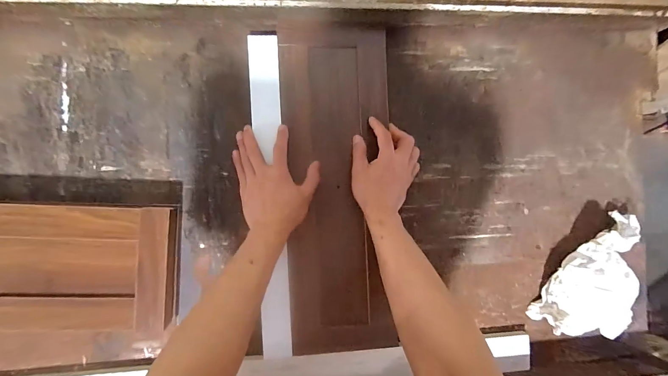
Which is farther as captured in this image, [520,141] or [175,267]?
[520,141]

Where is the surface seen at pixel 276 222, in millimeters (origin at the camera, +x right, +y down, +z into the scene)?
(-80, 48, 430)

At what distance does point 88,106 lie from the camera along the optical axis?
0.479 meters

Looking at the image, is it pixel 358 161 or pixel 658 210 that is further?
pixel 658 210

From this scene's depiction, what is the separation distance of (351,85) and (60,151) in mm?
461

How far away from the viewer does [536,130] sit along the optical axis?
547 millimetres

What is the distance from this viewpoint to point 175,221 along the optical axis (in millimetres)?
457

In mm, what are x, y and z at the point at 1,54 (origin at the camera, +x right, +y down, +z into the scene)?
(-510, -204, 472)

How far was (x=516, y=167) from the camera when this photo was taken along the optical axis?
537 millimetres

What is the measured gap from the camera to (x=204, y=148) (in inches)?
19.35

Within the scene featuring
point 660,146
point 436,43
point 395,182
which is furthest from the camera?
point 660,146

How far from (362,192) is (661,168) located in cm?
166.8

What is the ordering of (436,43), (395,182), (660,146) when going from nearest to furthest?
(395,182), (436,43), (660,146)

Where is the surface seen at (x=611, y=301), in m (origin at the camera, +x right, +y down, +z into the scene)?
(0.466, 0.190, 0.516)

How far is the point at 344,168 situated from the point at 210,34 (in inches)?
11.75

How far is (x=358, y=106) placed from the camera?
49.9 cm

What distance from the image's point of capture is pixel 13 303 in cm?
44.1

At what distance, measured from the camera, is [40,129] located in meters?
0.469

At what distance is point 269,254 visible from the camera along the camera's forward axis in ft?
1.328

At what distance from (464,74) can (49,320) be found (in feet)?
2.511

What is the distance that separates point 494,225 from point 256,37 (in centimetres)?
50.8

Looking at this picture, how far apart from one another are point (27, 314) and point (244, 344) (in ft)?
1.234

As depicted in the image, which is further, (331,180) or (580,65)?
(580,65)
